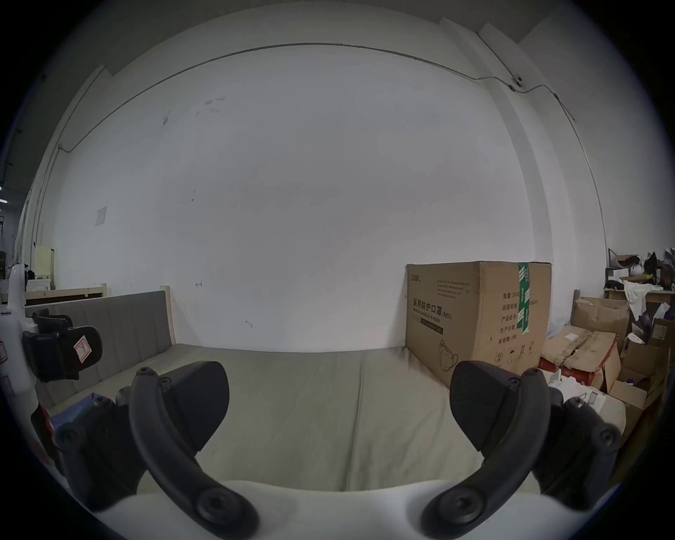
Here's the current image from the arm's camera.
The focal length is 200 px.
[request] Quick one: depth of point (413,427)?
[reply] approx. 43.8cm
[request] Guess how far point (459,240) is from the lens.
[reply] approx. 113.8cm
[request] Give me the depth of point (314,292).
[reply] approx. 109.3cm
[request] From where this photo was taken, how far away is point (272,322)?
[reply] approx. 107.0cm
